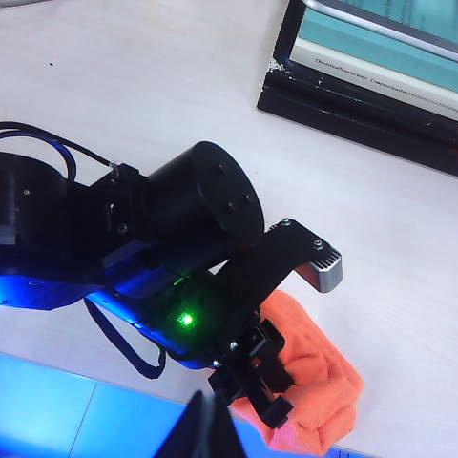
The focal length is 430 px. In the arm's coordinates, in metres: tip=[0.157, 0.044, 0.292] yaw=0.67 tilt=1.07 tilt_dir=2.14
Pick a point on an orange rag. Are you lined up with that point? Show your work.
Orange rag: pixel (320, 381)
Where the gripper would land if it went straight down: (173, 448)
Offset right in the image ~ 0.106 m
Offset up in the image ~ 0.047 m
Image right, in the arm's axes = (cos(yaw), sin(yaw)) = (cos(0.67), sin(0.67)) = (0.784, 0.621)
Image up, in the arm's axes = (-sin(yaw), cos(yaw)) = (-0.621, 0.784)
Move = offset right * image right + offset up * image up = 0.106 * (0.784, 0.621) + 0.047 * (-0.621, 0.784) = (0.054, 0.103) m
Goal = tip + move = (0.157, 0.044) + (0.054, 0.103) = (0.211, 0.147) m
Length of the move = sqrt(0.054**2 + 0.103**2) = 0.116 m
Lined up (within 0.02 m)? 0.116 >= 0.02, so no
